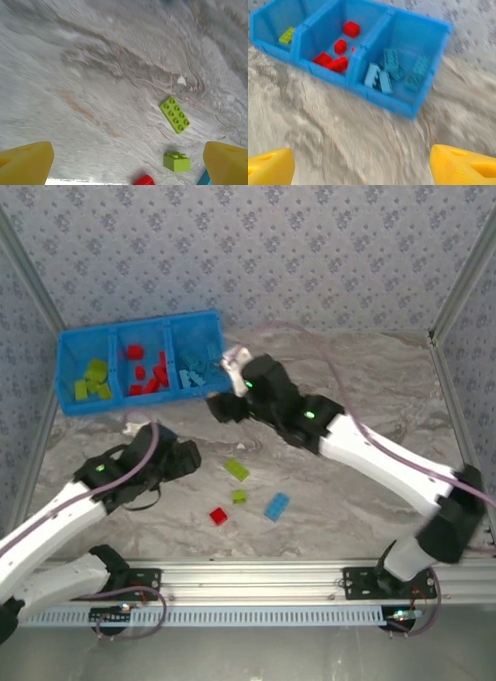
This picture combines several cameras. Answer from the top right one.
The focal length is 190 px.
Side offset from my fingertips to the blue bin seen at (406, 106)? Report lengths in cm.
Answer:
9.4 cm right
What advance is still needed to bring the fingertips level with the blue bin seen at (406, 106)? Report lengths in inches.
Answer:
9.7 in
